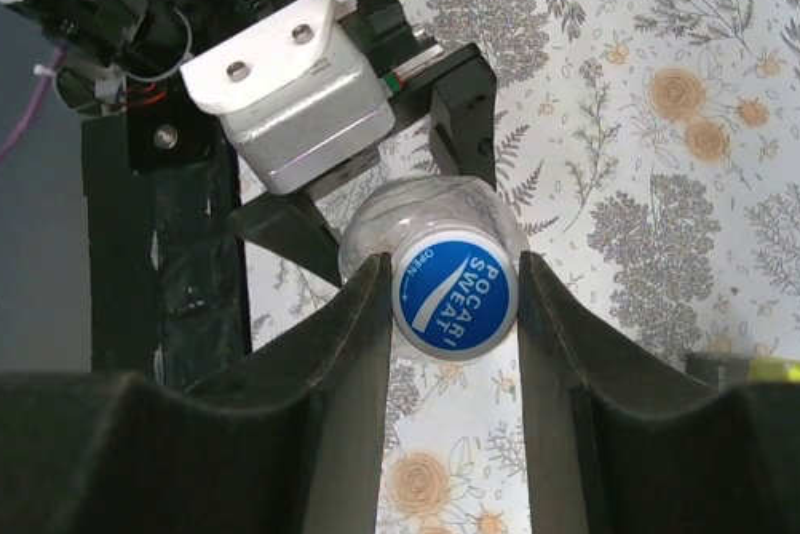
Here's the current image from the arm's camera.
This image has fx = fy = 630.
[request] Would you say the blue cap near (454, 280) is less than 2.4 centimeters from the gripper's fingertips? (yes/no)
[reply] Yes.
